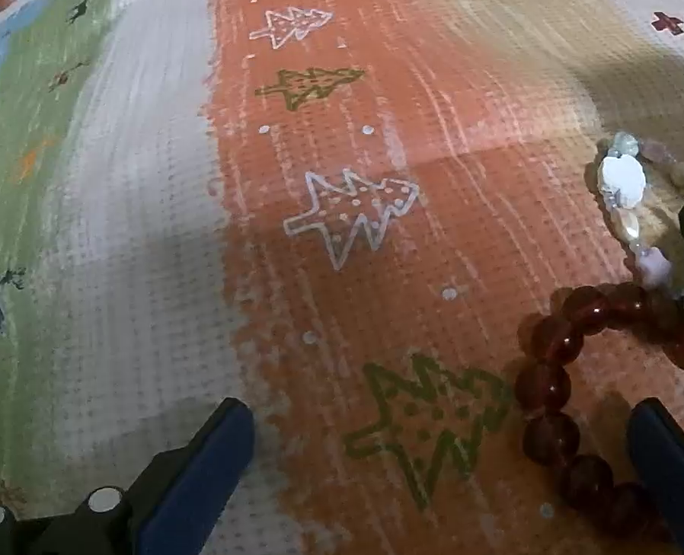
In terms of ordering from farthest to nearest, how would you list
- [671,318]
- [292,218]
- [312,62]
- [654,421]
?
[312,62]
[292,218]
[671,318]
[654,421]

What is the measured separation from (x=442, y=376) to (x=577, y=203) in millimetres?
72

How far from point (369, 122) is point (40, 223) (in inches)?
5.45

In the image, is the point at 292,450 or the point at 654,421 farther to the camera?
the point at 292,450

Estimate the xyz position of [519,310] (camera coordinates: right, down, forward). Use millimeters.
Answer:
(47, 9, 118)

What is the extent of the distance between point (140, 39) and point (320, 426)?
0.780 ft

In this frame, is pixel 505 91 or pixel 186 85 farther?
pixel 186 85

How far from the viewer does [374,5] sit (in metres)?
0.21

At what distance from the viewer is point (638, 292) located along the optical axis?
0.362 feet

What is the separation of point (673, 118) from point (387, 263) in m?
0.14

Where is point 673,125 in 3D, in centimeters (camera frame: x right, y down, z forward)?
(12.8, -6.2, 14.4)

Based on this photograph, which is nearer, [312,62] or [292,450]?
[292,450]

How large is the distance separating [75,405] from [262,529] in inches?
2.70

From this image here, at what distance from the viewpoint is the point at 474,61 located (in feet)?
0.58

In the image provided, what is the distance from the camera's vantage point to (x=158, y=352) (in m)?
0.13

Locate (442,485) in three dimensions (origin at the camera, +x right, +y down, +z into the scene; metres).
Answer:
(0.022, 0.048, 0.098)

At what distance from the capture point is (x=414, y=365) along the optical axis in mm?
115

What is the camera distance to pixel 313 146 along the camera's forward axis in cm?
15.8

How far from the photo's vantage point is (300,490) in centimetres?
10.3

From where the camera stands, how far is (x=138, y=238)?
0.490 ft

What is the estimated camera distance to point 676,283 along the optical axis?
0.11 metres

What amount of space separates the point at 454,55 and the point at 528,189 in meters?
0.08

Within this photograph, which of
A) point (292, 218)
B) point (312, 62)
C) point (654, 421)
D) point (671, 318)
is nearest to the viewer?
point (654, 421)
